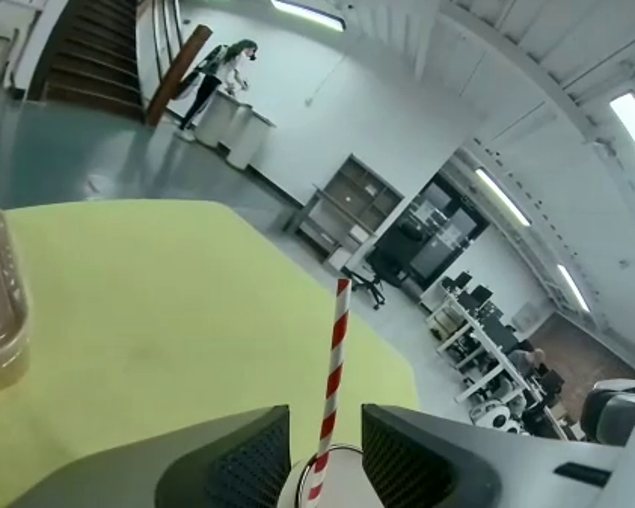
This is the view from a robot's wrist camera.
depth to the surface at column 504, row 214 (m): 3.76
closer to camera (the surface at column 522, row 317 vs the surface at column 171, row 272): surface at column 171, row 272
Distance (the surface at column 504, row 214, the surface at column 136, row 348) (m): 5.33
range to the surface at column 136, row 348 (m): 0.18
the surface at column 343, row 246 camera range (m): 2.78
